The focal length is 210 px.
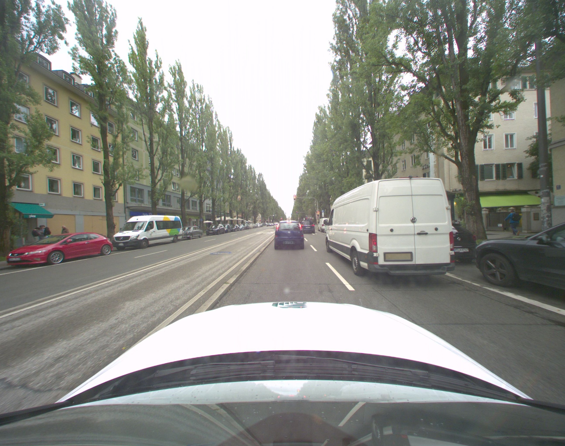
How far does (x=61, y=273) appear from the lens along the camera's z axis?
742 cm

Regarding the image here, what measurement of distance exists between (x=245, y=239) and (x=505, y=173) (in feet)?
87.9

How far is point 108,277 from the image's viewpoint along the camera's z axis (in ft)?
20.6

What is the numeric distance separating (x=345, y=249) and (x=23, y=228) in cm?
1941

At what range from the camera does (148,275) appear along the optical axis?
581cm

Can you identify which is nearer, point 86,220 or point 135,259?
point 135,259

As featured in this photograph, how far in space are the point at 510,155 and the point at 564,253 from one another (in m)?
26.5

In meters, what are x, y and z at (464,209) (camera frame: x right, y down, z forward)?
(9.71, -0.67, 11.53)

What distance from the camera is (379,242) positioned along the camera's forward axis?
4671 millimetres

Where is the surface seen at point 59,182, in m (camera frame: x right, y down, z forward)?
(-22.28, -3.79, 20.77)

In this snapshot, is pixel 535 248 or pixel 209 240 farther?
pixel 209 240

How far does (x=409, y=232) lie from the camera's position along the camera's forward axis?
15.9ft

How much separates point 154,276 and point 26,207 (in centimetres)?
2139

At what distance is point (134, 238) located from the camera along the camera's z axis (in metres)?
15.0

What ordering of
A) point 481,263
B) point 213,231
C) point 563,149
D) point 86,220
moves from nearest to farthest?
point 481,263 → point 563,149 → point 86,220 → point 213,231

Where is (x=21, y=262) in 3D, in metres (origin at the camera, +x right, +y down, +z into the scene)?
(-11.61, 1.78, 9.26)

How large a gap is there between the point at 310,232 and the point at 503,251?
2566 cm

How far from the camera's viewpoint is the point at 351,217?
639 cm

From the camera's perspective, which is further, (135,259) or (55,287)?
(135,259)

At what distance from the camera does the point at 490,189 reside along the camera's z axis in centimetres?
2158

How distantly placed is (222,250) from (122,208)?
2570 cm

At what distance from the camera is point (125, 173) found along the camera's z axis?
18.6 meters

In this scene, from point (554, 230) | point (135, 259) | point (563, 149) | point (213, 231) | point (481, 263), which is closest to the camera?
point (554, 230)
